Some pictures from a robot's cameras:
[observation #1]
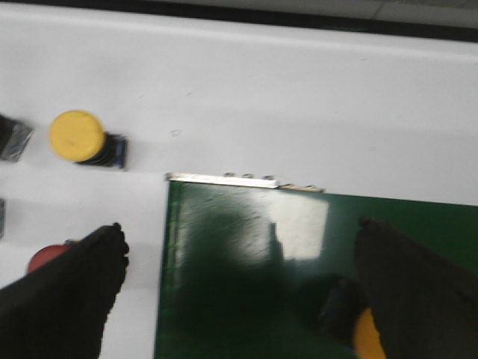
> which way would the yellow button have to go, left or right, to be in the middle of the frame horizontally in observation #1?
Right.
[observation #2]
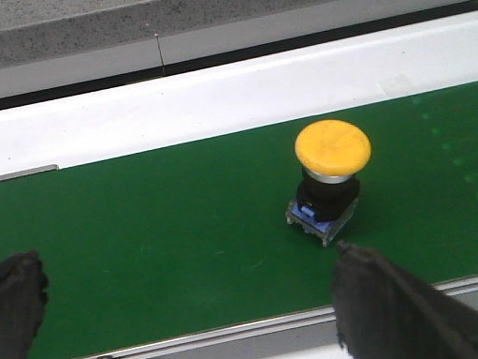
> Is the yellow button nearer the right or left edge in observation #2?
Right.
